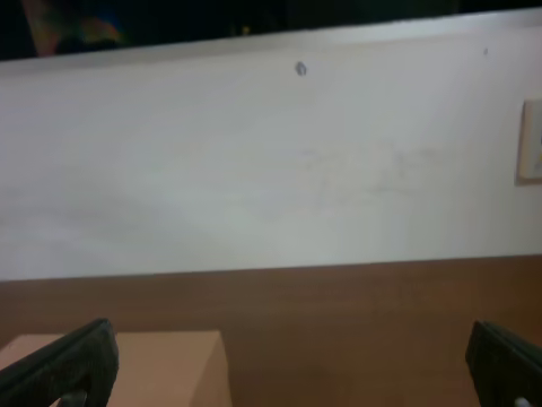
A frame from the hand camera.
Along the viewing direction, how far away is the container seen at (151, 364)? Roughly 297 mm.
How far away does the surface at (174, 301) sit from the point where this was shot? Somewhere near 579 mm.
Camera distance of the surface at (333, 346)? Approximately 434 mm.
